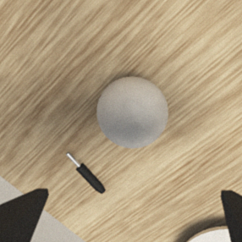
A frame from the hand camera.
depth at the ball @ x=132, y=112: 20.2 cm.
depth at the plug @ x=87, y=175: 28.1 cm.
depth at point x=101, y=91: 25.7 cm.
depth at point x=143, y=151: 27.4 cm.
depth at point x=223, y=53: 23.2 cm.
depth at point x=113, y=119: 20.7 cm.
